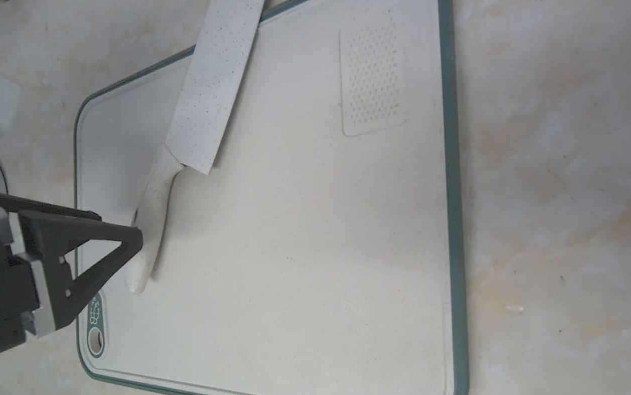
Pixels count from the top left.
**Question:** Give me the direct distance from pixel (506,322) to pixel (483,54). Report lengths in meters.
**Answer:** around 0.140 m

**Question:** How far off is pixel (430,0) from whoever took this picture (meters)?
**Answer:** around 0.210 m

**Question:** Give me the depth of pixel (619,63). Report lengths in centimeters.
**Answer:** around 16.0 cm

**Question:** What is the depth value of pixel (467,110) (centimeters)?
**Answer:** around 19.5 cm

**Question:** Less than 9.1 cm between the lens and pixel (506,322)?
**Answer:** no

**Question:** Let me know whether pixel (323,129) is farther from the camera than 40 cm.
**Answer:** no

